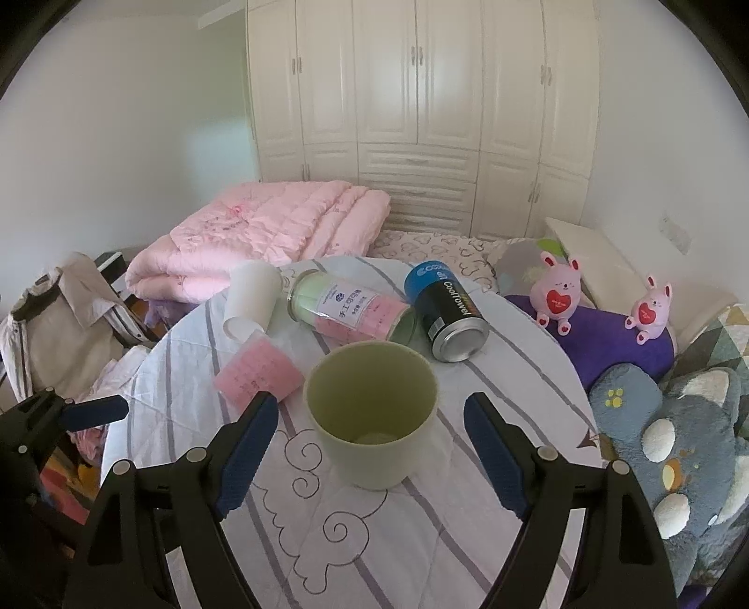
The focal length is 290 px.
Edge to edge, the black-blue can spans fifty-eight millimetres.
The estimated depth of the black-blue can from the camera is two hundred seventy-four millimetres.
